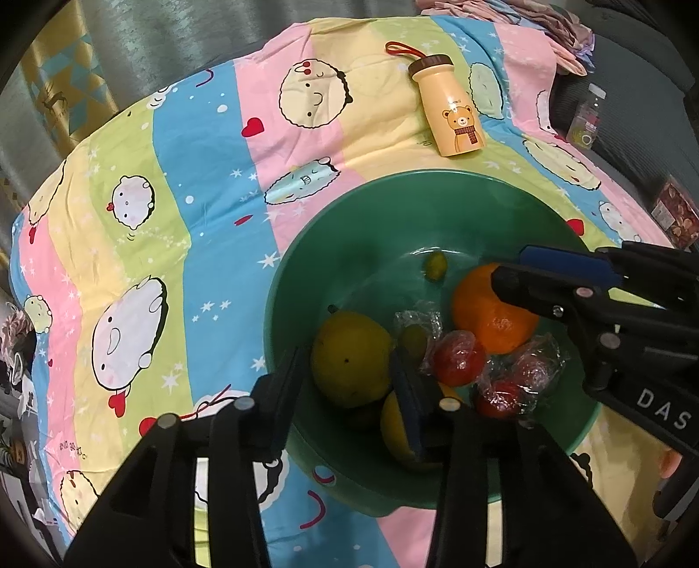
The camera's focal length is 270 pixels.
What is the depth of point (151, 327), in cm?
23.8
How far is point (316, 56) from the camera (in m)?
0.236
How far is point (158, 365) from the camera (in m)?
0.213
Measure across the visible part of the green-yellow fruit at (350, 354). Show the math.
Real span ≈ 6.0 cm
Edge pixels: (349, 408), (352, 312)
Span in the image = √((352 - 349)² + (408 - 312)²) = 96 px
